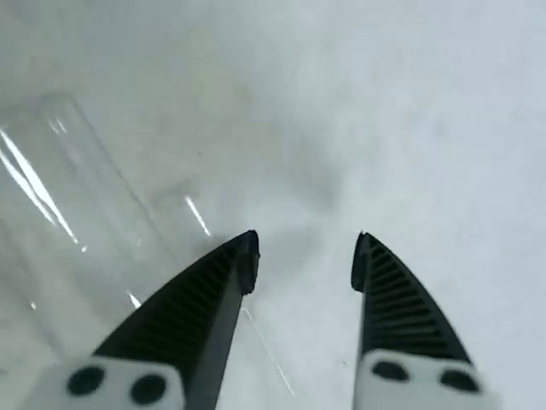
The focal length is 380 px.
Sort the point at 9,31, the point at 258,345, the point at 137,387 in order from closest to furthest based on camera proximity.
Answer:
the point at 137,387 → the point at 9,31 → the point at 258,345

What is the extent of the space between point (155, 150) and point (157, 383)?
8.1cm

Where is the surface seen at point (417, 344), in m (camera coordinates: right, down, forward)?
(0.031, 0.031, 0.086)

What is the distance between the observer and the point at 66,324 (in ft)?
0.484

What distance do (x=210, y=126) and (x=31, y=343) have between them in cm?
10.9

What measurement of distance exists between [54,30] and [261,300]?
0.116 meters

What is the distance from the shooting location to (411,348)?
0.084 meters

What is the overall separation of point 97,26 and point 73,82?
0.019 m

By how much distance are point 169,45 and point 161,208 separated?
5.5cm

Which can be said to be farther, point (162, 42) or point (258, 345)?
point (258, 345)

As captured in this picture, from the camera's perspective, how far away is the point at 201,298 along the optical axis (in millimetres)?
102

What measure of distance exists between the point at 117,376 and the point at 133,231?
72 mm

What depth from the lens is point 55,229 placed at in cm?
13.6

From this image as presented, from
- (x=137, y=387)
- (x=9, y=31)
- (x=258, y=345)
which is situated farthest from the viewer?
(x=258, y=345)

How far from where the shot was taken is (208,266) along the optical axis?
0.378ft

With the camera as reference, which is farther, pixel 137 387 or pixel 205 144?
pixel 205 144

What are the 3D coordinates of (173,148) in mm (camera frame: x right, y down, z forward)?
(-37, -20, 132)

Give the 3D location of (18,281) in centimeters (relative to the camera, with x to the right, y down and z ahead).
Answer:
(-9.6, 2.8, 14.1)

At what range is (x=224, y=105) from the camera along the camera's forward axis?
0.130 m

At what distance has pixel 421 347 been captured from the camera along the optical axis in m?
0.085

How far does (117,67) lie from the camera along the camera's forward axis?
0.123 m

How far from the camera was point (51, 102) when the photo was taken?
124 mm
